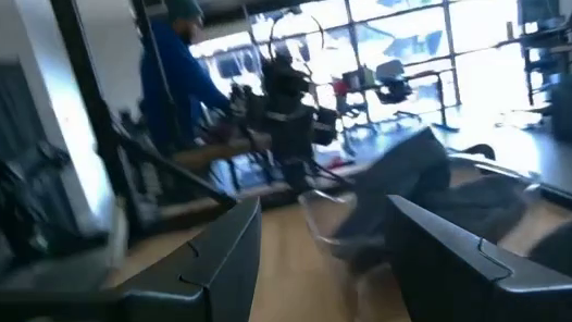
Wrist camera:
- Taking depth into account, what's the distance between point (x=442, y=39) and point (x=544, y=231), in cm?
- 387 cm.
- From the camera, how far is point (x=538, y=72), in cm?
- 333 cm.
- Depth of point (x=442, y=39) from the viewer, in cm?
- 377 cm.
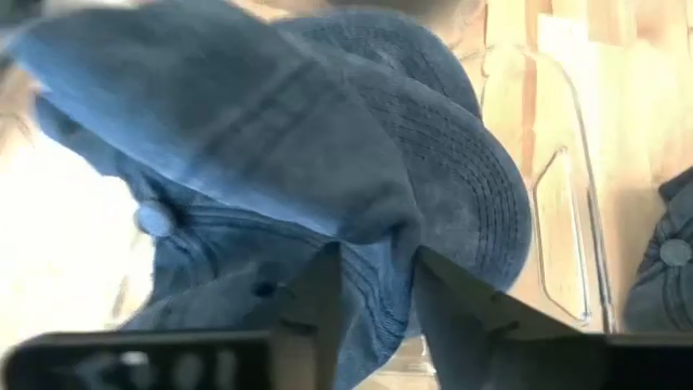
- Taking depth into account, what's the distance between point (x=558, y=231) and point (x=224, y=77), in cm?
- 24 cm.
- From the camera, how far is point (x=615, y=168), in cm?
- 27 cm.
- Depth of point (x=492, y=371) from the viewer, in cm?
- 6 cm.
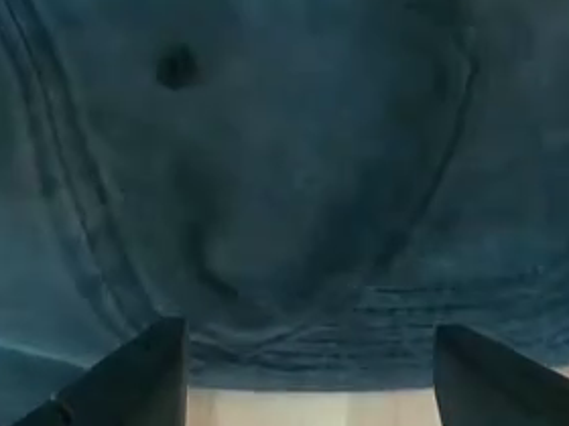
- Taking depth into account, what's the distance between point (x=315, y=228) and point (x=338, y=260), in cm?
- 1 cm.
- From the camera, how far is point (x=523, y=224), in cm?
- 18 cm.
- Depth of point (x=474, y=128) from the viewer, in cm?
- 19 cm.
